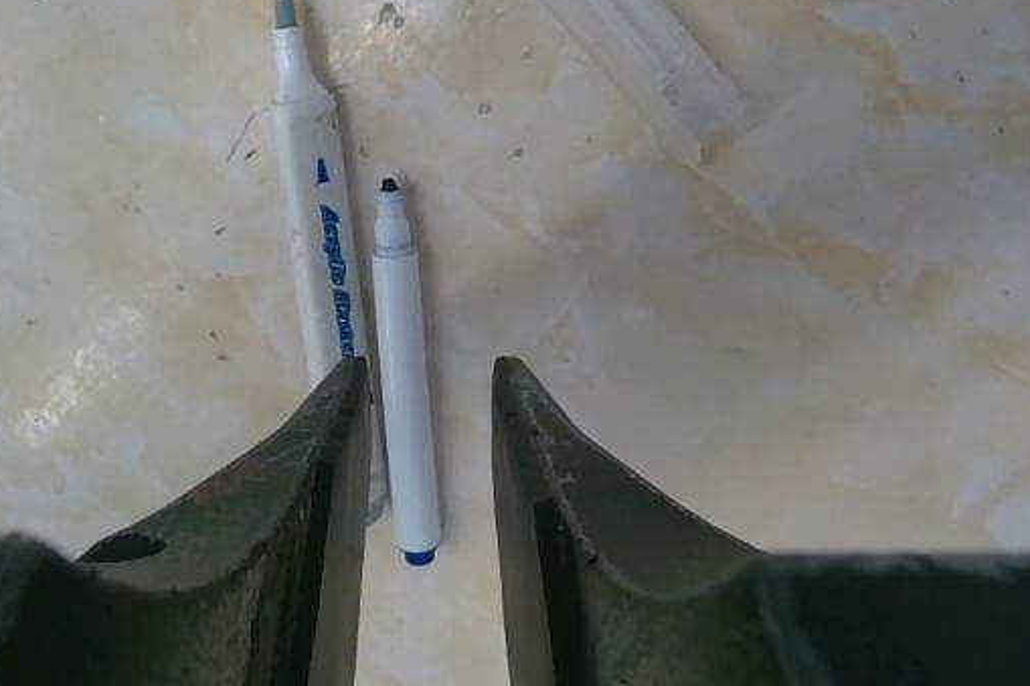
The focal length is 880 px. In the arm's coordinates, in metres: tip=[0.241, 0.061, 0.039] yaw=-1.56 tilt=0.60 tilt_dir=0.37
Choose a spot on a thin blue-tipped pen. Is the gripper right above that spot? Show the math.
Thin blue-tipped pen: pixel (403, 373)
Going straight down, the gripper lands at: (468, 313)
Offset right in the image ≈ -0.012 m
Offset up in the image ≈ -0.013 m
Image right, in the arm's axes = (cos(yaw), sin(yaw)) = (cos(-1.56), sin(-1.56)) = (0.011, -1.000)
Image up, in the arm's axes = (-sin(yaw), cos(yaw)) = (1.000, 0.011)
Move = offset right · image right + offset up · image up = -0.012 · (0.011, -1.000) + (-0.013) · (1.000, 0.011) = (-0.013, 0.012) m
Goal = tip + move = (0.241, 0.061) + (-0.013, 0.012) = (0.228, 0.073) m
Length of the move = √((-0.013)² + 0.012²) = 0.018 m
Lined up (within 0.02 m)? 0.018 < 0.02, so yes
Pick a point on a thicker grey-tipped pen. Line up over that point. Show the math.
Thicker grey-tipped pen: pixel (316, 197)
Going straight down, the gripper lands at: (468, 313)
Offset right in the image ≈ -0.028 m
Offset up in the image ≈ 0.024 m
Image right, in the arm's axes = (cos(yaw), sin(yaw)) = (cos(-1.56), sin(-1.56)) = (0.011, -1.000)
Image up, in the arm's axes = (-sin(yaw), cos(yaw)) = (1.000, 0.011)
Move = offset right · image right + offset up · image up = -0.028 · (0.011, -1.000) + 0.024 · (1.000, 0.011) = (0.024, 0.028) m
Goal = tip + move = (0.241, 0.061) + (0.024, 0.028) = (0.265, 0.089) m
Length of the move = √(0.024² + 0.028²) = 0.037 m
Already lined up (within 0.02 m)? 0.037 ≥ 0.02, so no
